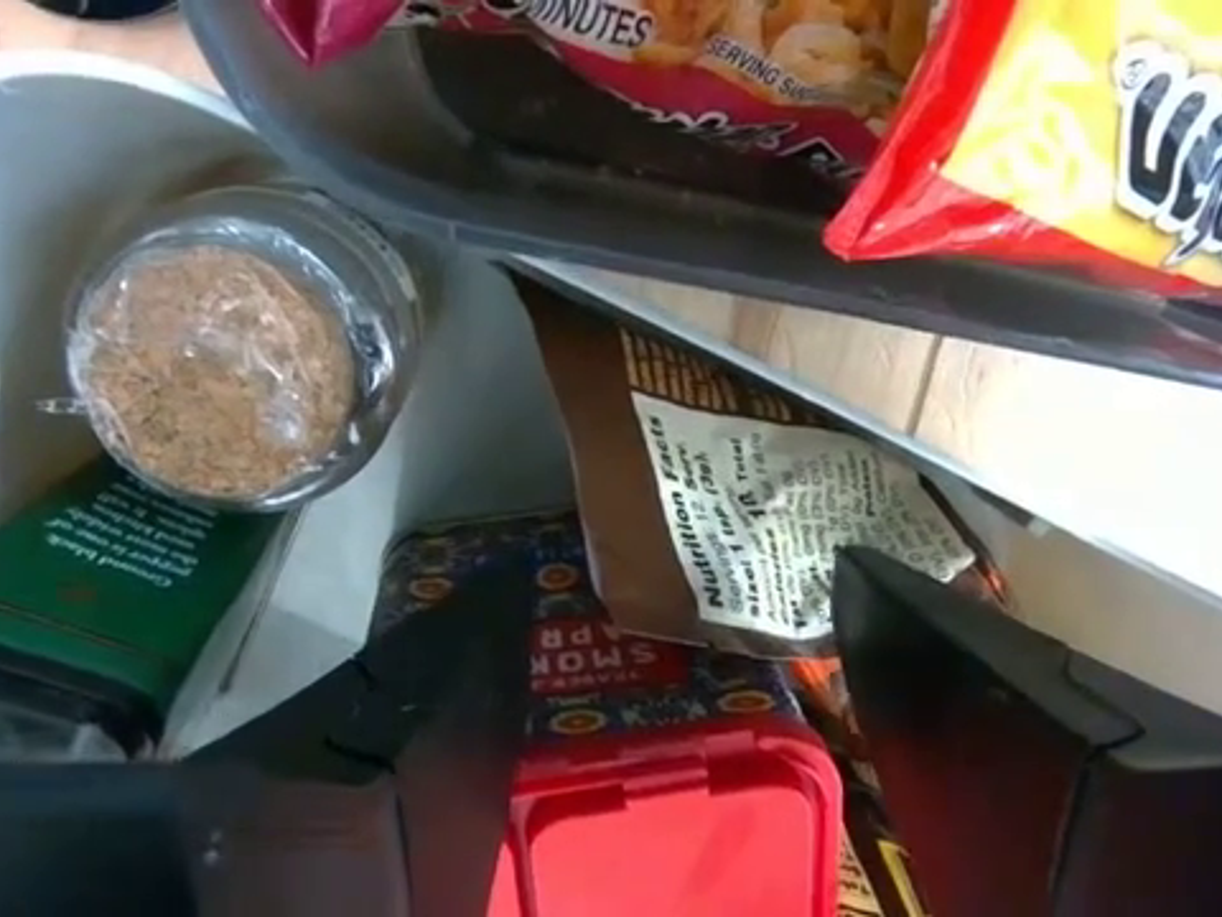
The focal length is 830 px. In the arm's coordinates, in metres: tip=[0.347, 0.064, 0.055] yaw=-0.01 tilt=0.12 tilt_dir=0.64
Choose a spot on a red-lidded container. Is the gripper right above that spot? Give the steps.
Red-lidded container: pixel (673, 824)
Going straight down, the gripper lands at: (689, 565)
Offset right in the image ≈ -0.005 m
Offset up in the image ≈ -0.022 m
Image right, in the arm's axes = (cos(yaw), sin(yaw)) = (cos(-0.01), sin(-0.01)) = (1.000, -0.010)
Image up, in the arm's axes = (-sin(yaw), cos(yaw)) = (0.010, 1.000)
Move = offset right × image right + offset up × image up = -0.005 × (1.000, -0.010) + (-0.022) × (0.010, 1.000) = (-0.005, -0.022) m
Goal = tip + move = (0.347, 0.064) + (-0.005, -0.022) = (0.342, 0.042) m
Length of the move = √((-0.005)² + (-0.022)²) = 0.023 m
Lined up (within 0.02 m)? 0.023 ≥ 0.02, so no
